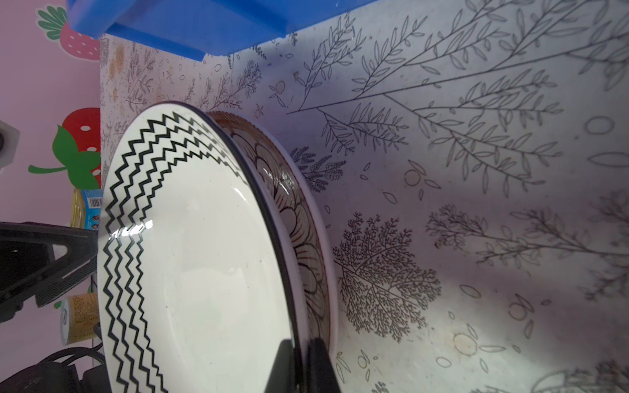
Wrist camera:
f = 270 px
**Checking: how far is pixel (187, 21) from my camera right now? Round it. Tell me briefly.**
Looks like 6 inches.

**Compute the depth of pixel (135, 329) in camera coordinates. Round it. Tell me briefly.**
Depth: 8 inches.

**Seen from the camera, which is farther off, pixel (333, 196) or pixel (194, 261)? Tell me briefly.**
Pixel (194, 261), by depth.

